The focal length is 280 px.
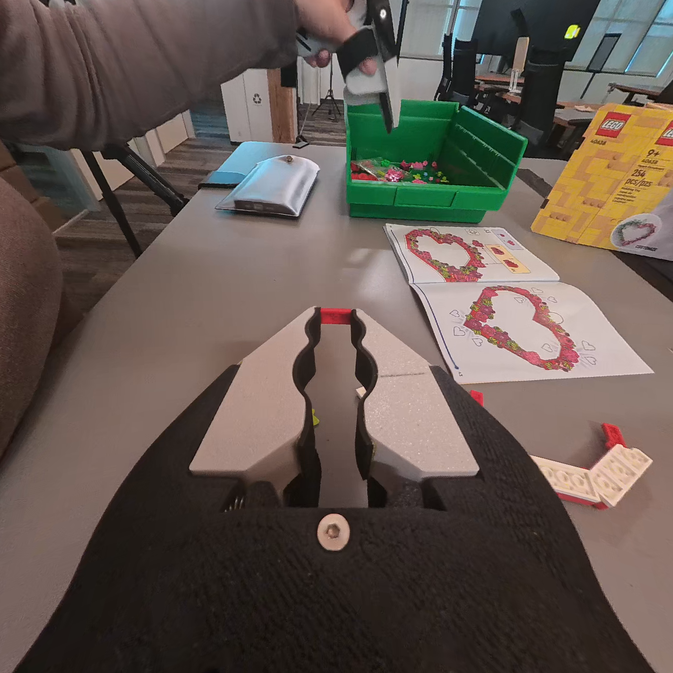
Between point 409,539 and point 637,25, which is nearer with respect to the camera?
point 409,539

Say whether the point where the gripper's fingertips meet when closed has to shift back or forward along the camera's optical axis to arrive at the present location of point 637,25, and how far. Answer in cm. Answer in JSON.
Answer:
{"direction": "forward", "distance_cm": 439.8}

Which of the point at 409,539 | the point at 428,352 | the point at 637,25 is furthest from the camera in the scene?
the point at 637,25

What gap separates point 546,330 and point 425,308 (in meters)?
0.11

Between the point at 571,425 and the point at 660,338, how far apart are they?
0.530 ft

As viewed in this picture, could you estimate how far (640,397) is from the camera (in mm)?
211

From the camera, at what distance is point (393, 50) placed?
1.019ft

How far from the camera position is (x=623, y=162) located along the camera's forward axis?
0.31 metres

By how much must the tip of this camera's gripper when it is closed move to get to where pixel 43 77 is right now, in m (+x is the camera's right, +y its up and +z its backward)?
(-0.266, 0.222, -0.103)

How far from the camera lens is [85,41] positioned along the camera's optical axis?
0.870 feet

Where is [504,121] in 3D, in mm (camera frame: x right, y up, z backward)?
(1671, 2146, -2813)

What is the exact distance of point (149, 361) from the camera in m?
0.21

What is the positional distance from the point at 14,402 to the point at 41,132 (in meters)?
0.30

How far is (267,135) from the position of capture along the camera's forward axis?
11.021 feet

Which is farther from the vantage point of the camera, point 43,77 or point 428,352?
point 43,77

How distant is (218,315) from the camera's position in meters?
0.25

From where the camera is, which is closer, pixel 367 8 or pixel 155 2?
pixel 155 2

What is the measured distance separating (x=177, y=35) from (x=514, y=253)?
431 millimetres

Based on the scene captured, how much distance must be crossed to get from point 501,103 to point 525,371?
12.053 feet

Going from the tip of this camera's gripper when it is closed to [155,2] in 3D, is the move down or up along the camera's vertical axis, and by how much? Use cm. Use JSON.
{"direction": "up", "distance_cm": 30.4}

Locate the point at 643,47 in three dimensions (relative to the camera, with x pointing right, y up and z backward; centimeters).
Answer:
(506.1, 475.5, -465.2)

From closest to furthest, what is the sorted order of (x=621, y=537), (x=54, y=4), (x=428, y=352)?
(x=621, y=537), (x=428, y=352), (x=54, y=4)

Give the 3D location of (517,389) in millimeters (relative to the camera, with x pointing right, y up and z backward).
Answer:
(135, -39, -210)

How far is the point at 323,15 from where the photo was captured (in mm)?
303

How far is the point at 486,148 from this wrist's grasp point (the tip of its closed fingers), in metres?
0.41

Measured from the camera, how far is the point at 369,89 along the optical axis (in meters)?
0.34

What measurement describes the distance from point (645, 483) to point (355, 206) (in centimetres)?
37.3
